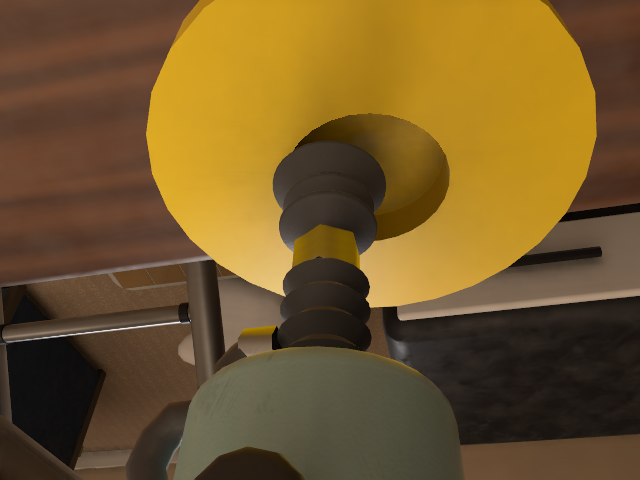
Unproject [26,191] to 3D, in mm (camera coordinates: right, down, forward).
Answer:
(-233, -38, 448)

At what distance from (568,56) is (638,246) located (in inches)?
34.19

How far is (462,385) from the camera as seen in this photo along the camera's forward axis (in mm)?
978

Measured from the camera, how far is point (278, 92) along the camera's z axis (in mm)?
109

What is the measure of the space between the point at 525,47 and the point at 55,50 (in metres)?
0.342

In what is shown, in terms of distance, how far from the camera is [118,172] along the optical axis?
1.413 ft

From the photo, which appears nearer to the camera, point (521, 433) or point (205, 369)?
point (205, 369)

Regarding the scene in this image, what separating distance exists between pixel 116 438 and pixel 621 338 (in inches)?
90.69

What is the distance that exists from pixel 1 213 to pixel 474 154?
1.500 ft

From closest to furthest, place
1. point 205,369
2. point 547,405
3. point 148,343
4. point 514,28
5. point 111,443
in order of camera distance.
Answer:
point 514,28 → point 205,369 → point 547,405 → point 148,343 → point 111,443

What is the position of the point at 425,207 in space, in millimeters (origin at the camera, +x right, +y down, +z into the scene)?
(25, -8, 133)

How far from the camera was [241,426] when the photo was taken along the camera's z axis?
0.067 m

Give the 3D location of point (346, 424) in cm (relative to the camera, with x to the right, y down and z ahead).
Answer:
(0.3, 2.1, 6.5)

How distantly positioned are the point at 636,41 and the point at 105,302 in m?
1.763

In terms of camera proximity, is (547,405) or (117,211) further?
(547,405)

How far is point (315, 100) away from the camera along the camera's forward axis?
4.30 inches

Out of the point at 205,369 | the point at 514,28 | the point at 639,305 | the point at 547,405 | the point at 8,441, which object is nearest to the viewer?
the point at 514,28

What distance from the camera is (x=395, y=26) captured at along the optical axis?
0.099 m

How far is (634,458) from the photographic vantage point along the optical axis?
2.127 metres

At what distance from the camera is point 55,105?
390 millimetres

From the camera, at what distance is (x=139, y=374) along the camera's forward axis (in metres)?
2.146

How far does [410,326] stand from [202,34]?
816 mm

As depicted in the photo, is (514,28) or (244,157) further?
(244,157)
